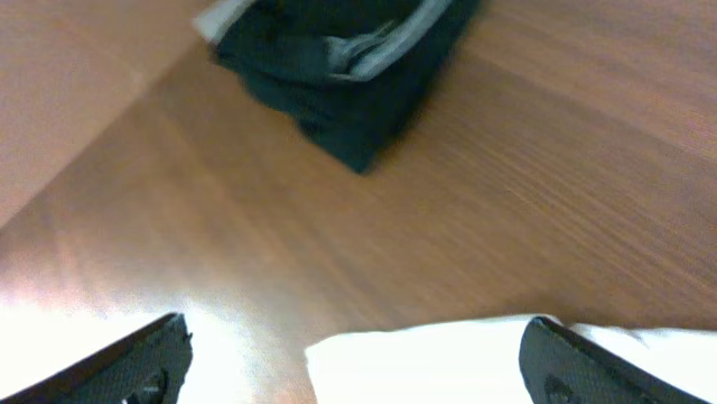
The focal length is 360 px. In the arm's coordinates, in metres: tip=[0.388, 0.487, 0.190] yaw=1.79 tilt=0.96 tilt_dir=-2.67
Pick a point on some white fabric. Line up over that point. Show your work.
White fabric: pixel (446, 363)
Where the gripper would land: (447, 373)
Error right in the picture ≈ 0.000 m
Error up in the picture ≈ 0.007 m
Picture right, in the arm's axes = (cos(yaw), sin(yaw)) = (cos(1.79), sin(1.79)) = (-0.217, 0.976)
Picture up, in the arm's axes = (-sin(yaw), cos(yaw)) = (-0.976, -0.217)
Move = error right × picture right + error up × picture up = 0.000 × (-0.217, 0.976) + 0.007 × (-0.976, -0.217) = (-0.007, -0.002) m
Goal = tip + move = (0.388, 0.487) + (-0.007, -0.002) = (0.381, 0.485) m
Length of the move = √((-0.007)² + (-0.002)²) = 0.007 m
Lined up already (within 0.02 m)? 0.007 < 0.02, so yes
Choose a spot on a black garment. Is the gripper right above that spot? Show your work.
Black garment: pixel (350, 108)
Where the gripper would land: (447, 373)
Error right in the picture ≈ -0.066 m
Error up in the picture ≈ 0.236 m
Picture right, in the arm's axes = (cos(yaw), sin(yaw)) = (cos(1.79), sin(1.79)) = (-0.217, 0.976)
Picture up, in the arm's axes = (-sin(yaw), cos(yaw)) = (-0.976, -0.217)
Move = error right × picture right + error up × picture up = -0.066 × (-0.217, 0.976) + 0.236 × (-0.976, -0.217) = (-0.216, -0.116) m
Goal = tip + move = (0.388, 0.487) + (-0.216, -0.116) = (0.172, 0.371) m
Length of the move = √((-0.216)² + (-0.116)²) = 0.245 m
Lined up (within 0.02 m)? 0.245 ≥ 0.02, so no
